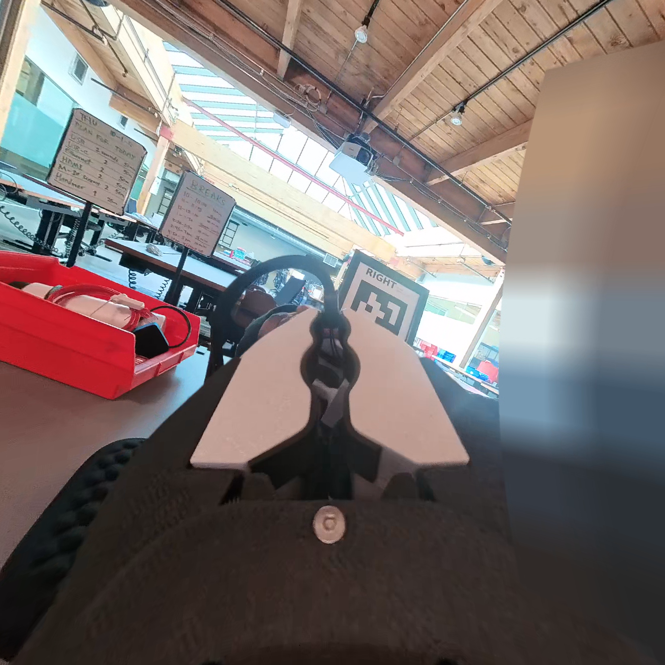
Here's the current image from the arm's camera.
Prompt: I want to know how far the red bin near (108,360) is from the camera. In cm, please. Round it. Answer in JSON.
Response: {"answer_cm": 36}

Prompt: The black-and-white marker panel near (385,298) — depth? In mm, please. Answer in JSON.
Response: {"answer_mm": 756}

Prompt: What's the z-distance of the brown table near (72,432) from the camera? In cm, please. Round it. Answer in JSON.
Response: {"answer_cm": 30}

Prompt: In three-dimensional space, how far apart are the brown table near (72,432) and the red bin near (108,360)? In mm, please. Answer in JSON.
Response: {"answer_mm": 91}

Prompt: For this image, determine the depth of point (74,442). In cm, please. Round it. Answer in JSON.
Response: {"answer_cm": 29}

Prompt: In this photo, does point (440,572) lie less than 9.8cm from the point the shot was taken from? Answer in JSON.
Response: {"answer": true}

